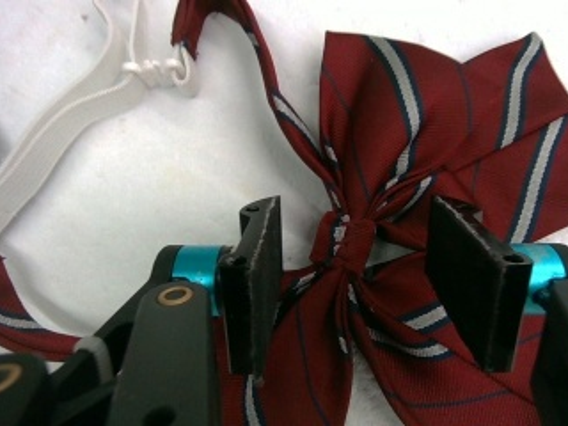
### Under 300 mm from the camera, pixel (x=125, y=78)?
yes

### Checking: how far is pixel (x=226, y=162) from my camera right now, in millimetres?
approximately 125 mm

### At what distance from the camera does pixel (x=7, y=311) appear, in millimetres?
approximately 116 mm

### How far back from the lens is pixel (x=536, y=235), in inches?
approximately 4.5 in

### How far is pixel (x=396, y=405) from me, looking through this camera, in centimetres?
approximately 10.6 cm

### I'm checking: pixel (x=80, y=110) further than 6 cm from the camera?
yes

